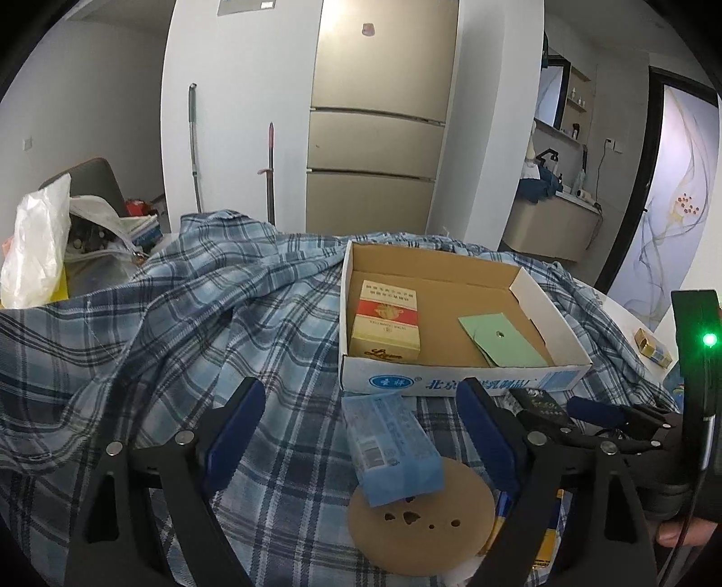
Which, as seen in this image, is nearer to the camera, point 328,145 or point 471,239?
point 328,145

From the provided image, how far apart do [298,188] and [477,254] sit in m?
1.33

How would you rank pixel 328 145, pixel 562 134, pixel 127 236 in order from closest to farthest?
pixel 127 236
pixel 328 145
pixel 562 134

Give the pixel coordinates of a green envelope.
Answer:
[501, 339]

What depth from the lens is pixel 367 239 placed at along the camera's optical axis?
0.40 m

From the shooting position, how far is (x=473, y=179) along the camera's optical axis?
1196 mm

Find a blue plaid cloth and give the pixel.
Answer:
(181,316)

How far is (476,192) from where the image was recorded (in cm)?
118.2

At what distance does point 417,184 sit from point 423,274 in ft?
2.80

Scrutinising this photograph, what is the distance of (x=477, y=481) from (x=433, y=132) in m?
1.13

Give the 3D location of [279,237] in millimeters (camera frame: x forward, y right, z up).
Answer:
(387, -121, 99)

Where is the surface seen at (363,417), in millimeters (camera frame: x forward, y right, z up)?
(159, 1, -68)

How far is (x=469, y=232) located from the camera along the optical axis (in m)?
1.32

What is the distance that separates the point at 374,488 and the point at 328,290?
0.23m

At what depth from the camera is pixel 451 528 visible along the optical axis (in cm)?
10.3

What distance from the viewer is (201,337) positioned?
0.21 meters

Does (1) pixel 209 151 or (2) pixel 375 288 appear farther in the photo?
(1) pixel 209 151

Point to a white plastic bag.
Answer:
(36, 253)

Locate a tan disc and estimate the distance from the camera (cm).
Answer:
(420, 524), 10.8 cm

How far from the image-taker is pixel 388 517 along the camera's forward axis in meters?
0.12

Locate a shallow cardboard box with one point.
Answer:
(451, 382)

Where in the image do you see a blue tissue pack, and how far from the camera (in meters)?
[391,447], 0.130 meters

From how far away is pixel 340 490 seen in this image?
0.14m
